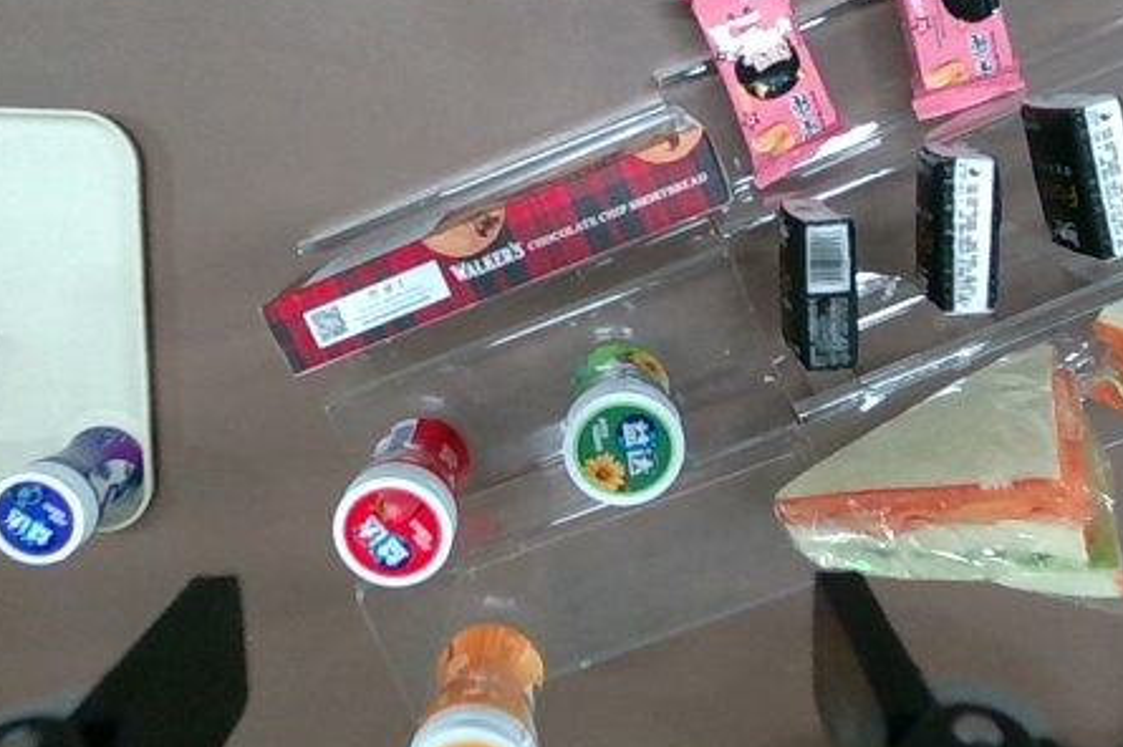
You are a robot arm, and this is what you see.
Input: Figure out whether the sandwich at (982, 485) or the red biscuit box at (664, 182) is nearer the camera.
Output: the sandwich
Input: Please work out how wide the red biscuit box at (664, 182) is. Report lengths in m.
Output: 0.041 meters wide.
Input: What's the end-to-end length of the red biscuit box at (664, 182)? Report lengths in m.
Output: It's 0.238 meters long.
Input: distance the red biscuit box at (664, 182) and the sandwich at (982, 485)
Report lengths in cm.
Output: Straight line: 19.6 centimeters.
